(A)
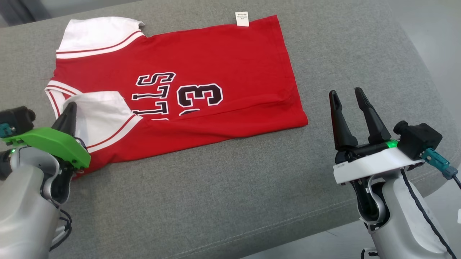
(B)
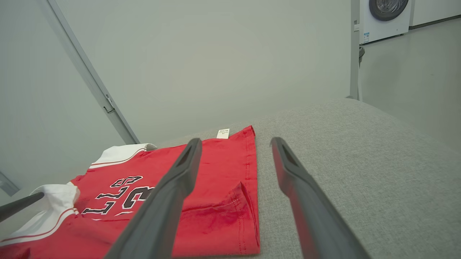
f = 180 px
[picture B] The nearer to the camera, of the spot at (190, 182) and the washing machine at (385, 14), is the spot at (190, 182).
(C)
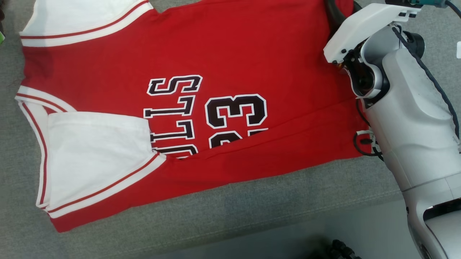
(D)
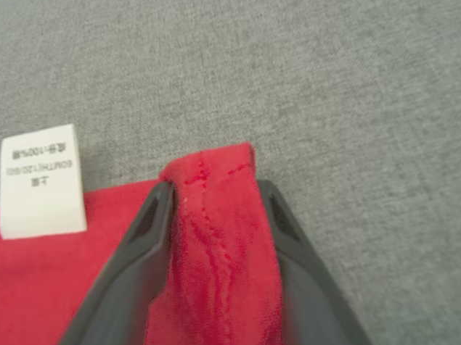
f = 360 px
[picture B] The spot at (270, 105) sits 0.683 metres from the camera.
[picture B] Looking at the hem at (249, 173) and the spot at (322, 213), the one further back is the hem at (249, 173).
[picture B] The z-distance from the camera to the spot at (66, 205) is 0.271 metres.
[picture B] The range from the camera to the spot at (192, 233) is 0.203 metres.
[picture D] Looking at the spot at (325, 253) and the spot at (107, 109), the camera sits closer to the spot at (325, 253).
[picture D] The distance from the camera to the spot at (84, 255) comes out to 0.101 metres.
